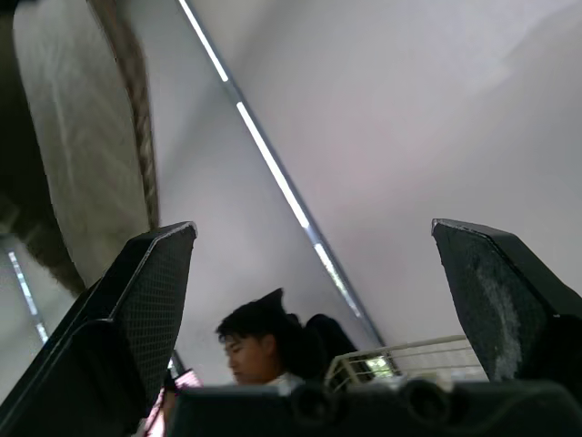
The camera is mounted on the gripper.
Verify: the surface at (237,340) has smaller depth from the camera than the surface at (137,393). True or false? false
Verify: the surface at (161,365) has smaller depth from the camera than the surface at (20,408). True or false? false
Tell me the distance from the viewpoint to the surface at (115,278). Reply in plain English. It's 6.9 centimeters away.
How far does the camera sit from the surface at (75,304)? Reply in plain English. Roughly 6.5 centimeters.
